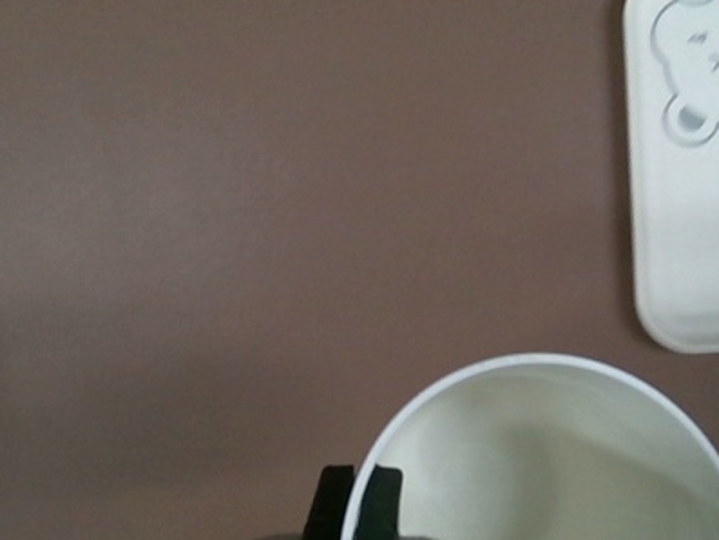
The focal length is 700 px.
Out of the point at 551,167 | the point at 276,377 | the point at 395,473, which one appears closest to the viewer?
the point at 395,473

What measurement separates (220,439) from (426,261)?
165 mm

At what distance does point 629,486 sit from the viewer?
17.6 centimetres

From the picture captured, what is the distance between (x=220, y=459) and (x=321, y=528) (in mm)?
313

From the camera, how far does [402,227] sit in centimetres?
40.9

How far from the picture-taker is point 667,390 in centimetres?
40.0

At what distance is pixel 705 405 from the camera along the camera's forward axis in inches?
15.69

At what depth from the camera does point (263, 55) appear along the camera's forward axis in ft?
1.346

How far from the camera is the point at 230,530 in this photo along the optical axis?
43.4 centimetres

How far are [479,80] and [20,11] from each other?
27.2 centimetres

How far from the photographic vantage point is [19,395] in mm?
442

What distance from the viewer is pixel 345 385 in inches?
16.53

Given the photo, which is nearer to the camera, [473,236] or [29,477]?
[473,236]

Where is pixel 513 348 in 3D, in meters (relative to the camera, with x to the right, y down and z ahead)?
(0.091, 0.046, 0.408)

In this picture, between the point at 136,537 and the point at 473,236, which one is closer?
the point at 473,236

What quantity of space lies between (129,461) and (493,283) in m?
0.246

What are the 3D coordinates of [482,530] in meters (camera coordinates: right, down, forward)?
(0.036, 0.076, 0.202)

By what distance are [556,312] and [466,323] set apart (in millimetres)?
53

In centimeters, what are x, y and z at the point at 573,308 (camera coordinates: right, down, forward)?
(12.5, 2.3, 40.2)

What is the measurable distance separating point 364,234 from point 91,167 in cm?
16.8

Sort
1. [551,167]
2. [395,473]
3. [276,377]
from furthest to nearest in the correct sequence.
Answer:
[276,377]
[551,167]
[395,473]

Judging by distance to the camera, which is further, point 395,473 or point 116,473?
point 116,473

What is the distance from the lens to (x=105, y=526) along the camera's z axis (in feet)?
1.451
